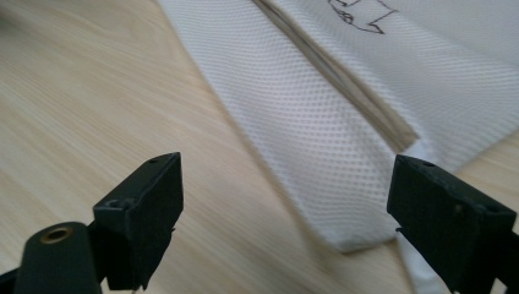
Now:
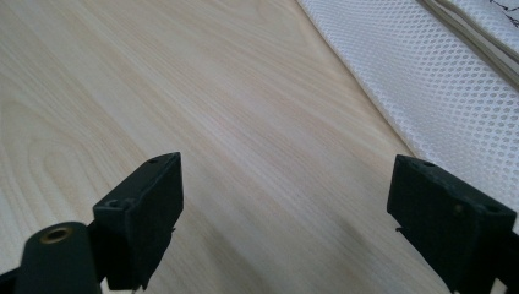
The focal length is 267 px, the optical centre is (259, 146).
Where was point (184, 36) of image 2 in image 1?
[58, 63]
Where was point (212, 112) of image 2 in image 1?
[79, 130]
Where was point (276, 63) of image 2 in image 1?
[141, 77]
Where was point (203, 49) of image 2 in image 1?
[76, 73]
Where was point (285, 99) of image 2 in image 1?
[147, 108]
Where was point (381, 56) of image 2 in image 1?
[228, 59]
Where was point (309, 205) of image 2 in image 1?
hidden
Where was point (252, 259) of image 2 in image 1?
hidden
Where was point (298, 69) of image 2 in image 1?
[161, 79]
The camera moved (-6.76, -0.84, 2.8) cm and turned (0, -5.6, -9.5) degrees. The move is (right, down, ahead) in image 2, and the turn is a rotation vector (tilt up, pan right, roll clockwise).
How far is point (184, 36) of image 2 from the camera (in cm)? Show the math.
Match in image 1: (58, 63)
Lens distortion: small
Corrected for the turn = (58, 63) rotated by (0, 5.6, 9.5) degrees = (111, 40)
Disparity in x = 111 - 184 = -73 px
Pixels from centre = 111 - 259 = -148 px
Depth = (focal length · move right - pixels from centre · move ahead) / disparity = (267 · (-6.76) - (-148) · 2.8) / (-73) = (-1804.92 - (-414.4)) / (-73) = -1390.52 / (-73) = 19.0 cm
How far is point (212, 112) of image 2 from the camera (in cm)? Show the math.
Match in image 1: (79, 130)
Lens distortion: small
Corrected for the turn = (79, 130) rotated by (0, 5.6, 9.5) degrees = (119, 105)
Disparity in x = 119 - 212 = -93 px
Pixels from centre = 119 - 259 = -140 px
Depth = (focal length · move right - pixels from centre · move ahead) / disparity = (267 · (-6.76) - (-140) · 2.8) / (-93) = (-1804.92 - (-392)) / (-93) = -1412.92 / (-93) = 15.2 cm
